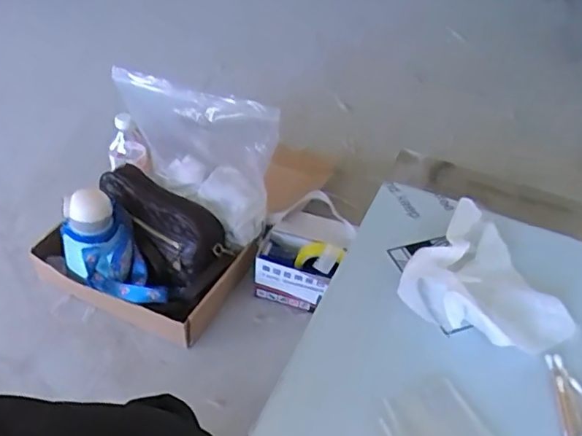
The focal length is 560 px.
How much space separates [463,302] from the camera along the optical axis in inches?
15.83

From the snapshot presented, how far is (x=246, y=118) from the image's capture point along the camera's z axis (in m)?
0.857

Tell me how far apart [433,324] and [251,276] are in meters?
0.599

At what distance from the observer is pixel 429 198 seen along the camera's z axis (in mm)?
529

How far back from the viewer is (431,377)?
1.262 ft

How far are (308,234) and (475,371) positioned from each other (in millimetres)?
645

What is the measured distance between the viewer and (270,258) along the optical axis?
3.114ft

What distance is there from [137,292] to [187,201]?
171 mm

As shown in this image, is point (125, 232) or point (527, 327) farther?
point (125, 232)

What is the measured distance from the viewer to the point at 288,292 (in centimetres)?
98.0

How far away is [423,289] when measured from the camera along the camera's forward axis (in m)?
0.419

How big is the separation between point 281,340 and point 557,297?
22.82 inches

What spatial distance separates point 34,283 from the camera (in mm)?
1041

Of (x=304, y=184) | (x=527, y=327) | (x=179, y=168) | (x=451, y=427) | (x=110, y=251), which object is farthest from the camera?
(x=304, y=184)

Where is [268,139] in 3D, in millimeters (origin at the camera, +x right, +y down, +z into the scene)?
(-35, -123, 876)

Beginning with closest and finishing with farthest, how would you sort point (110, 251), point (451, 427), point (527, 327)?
point (451, 427)
point (527, 327)
point (110, 251)

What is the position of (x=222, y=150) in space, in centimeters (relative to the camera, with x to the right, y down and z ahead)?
(-11.3, -11.1, 92.2)

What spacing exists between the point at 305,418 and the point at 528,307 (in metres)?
0.193

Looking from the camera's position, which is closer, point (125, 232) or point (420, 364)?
point (420, 364)

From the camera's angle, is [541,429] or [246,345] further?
[246,345]

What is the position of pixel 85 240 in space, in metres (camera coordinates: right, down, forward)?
(-0.327, 0.035, 0.893)

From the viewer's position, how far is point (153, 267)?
3.126 ft

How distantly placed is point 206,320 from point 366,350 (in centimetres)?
58.0
